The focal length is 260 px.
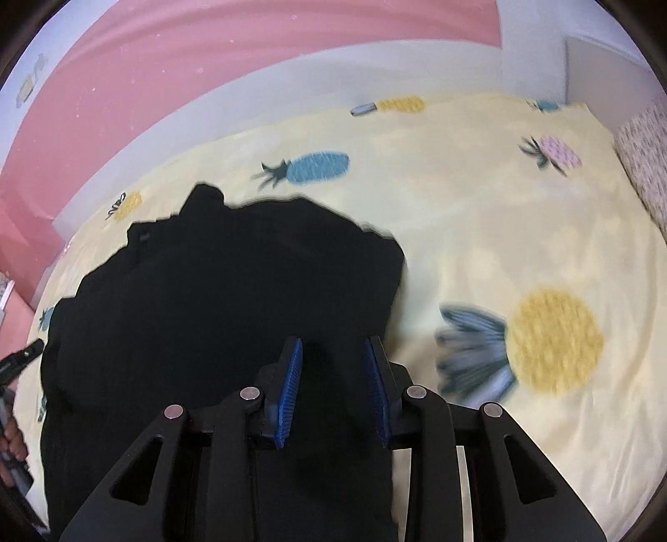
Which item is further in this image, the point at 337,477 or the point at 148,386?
the point at 148,386

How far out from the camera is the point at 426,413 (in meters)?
0.065

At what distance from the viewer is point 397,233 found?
0.264 meters

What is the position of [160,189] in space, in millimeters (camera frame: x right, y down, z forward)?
(-400, -212, 482)

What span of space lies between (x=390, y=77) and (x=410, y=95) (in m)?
0.068

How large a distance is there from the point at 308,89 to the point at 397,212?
0.421 metres

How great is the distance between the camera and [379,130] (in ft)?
1.365

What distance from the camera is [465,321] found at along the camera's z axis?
0.186 metres

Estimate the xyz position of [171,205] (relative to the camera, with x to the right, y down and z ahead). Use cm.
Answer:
(-31.5, -14.7, 42.4)

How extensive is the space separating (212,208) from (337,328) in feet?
0.721

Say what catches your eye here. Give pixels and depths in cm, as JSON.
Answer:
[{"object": "yellow sheet", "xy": [500, 217], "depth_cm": 24.4}]

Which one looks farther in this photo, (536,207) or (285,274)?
(536,207)

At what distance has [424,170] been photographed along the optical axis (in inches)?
12.69

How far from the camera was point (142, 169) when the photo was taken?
0.535 m

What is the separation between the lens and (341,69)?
434 mm

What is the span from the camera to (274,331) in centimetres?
16.9

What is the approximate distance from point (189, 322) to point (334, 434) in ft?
0.434

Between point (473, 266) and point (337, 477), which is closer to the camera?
point (337, 477)
